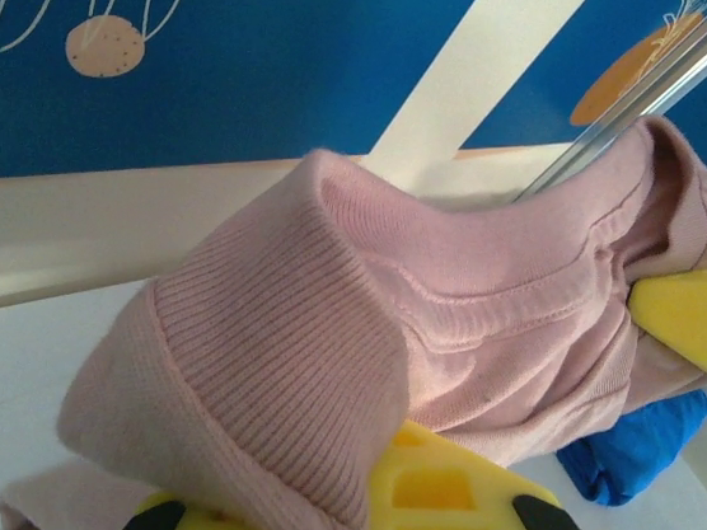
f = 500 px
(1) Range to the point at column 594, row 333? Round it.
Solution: 16 centimetres, roughly.
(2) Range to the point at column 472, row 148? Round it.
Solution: 53 centimetres, roughly.
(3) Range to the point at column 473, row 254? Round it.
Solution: 10 centimetres, roughly.
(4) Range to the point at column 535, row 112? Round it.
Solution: 53 centimetres, roughly.
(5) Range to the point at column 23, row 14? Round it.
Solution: 20 centimetres, roughly.
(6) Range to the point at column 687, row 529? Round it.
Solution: 54 centimetres, roughly.
